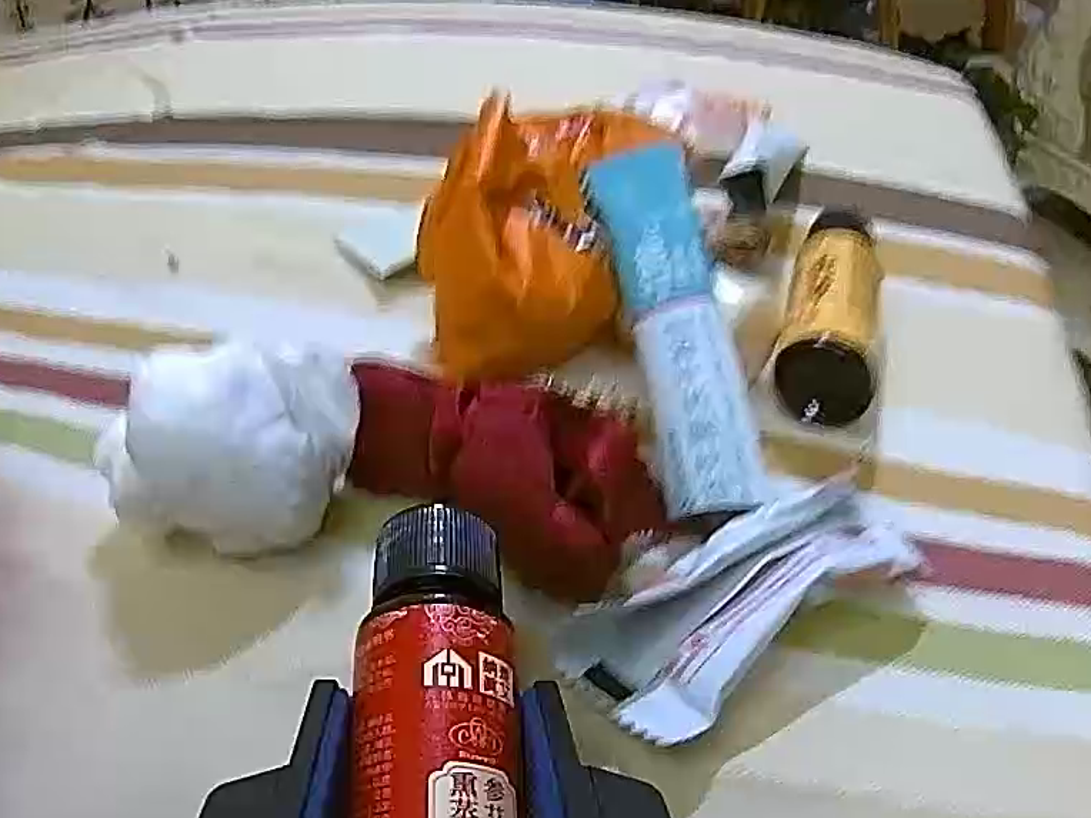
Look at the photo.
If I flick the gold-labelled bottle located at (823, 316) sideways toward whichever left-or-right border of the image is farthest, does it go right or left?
Left

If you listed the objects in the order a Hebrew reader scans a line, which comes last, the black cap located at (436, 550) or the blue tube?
The black cap

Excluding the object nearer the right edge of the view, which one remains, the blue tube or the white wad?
The white wad

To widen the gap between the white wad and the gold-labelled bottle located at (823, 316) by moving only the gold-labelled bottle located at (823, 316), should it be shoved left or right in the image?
Right

